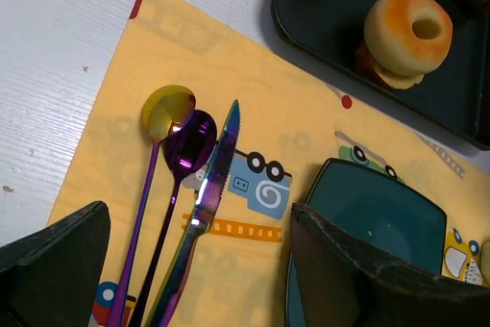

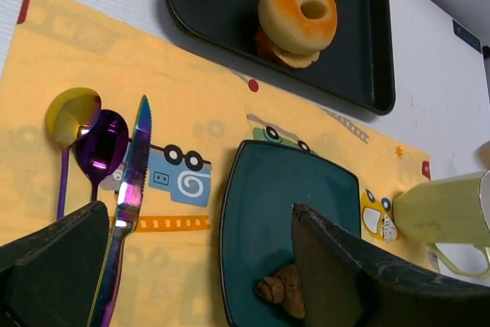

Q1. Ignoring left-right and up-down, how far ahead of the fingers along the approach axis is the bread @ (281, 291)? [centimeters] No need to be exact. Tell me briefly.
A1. 5 cm in the pointing direction.

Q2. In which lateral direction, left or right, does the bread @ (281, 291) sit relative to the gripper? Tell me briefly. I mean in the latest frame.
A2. I'd say right.

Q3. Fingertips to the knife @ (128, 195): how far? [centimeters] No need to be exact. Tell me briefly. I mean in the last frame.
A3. 17 cm.

